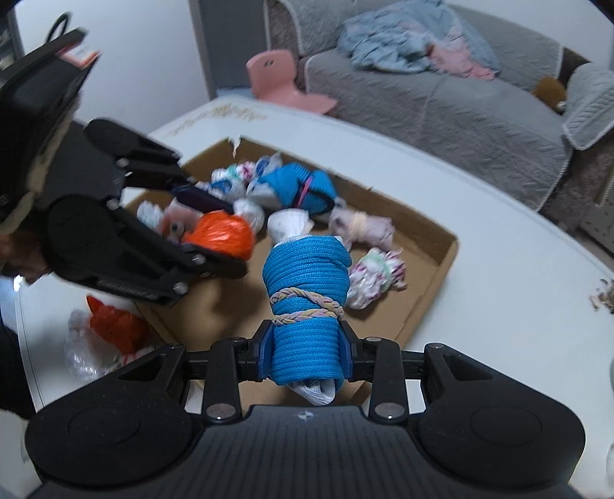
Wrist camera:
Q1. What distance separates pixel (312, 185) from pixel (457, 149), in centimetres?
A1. 79.8 centimetres

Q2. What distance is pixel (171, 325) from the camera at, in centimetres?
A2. 20.7 centimetres

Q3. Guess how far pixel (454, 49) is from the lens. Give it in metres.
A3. 0.759 metres

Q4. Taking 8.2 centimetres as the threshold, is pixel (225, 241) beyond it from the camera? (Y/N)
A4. Y

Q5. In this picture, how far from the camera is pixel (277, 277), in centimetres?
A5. 12.9 centimetres

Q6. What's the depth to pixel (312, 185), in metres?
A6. 0.248 metres

